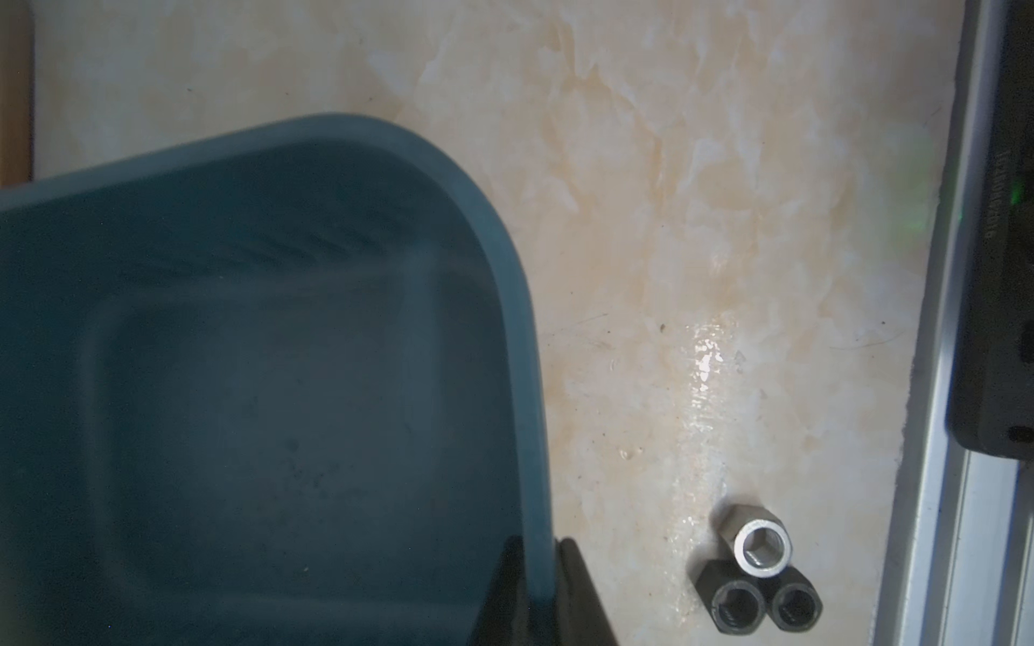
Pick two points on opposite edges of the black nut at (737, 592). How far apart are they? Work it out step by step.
Physical size: about 2.3 cm
Opposite edges: (707, 608), (757, 583)
Apparent size = sqrt((757 - 707)^2 + (608 - 583)^2) = 56 px
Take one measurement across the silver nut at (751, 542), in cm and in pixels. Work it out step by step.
Physical size: about 2.4 cm
Opposite edges: (733, 553), (782, 524)
Apparent size = sqrt((782 - 733)^2 + (553 - 524)^2) = 57 px
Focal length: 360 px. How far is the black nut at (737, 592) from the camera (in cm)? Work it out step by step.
Distance from the camera = focal length * physical size / apparent size = 360 * 2.3 / 56 = 14.8 cm
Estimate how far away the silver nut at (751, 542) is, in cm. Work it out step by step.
Distance from the camera = focal length * physical size / apparent size = 360 * 2.4 / 57 = 15.2 cm
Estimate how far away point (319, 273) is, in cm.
15.5
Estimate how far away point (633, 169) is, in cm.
16.0
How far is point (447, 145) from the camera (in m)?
0.162
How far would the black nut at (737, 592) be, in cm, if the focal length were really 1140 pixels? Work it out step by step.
Distance from the camera = focal length * physical size / apparent size = 1140 * 2.3 / 56 = 46.8 cm
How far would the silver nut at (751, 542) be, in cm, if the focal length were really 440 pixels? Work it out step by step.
Distance from the camera = focal length * physical size / apparent size = 440 * 2.4 / 57 = 18.5 cm
